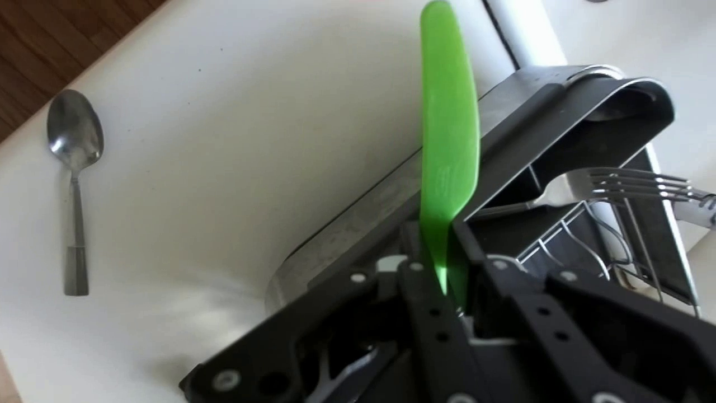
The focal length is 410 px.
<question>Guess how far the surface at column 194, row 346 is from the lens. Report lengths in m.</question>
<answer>0.378m</answer>
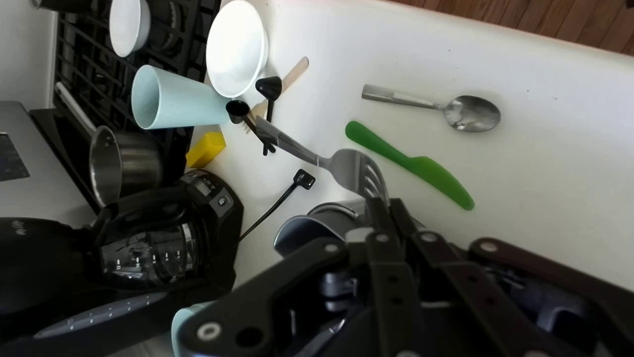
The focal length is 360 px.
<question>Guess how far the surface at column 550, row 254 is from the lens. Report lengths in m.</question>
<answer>0.314m</answer>
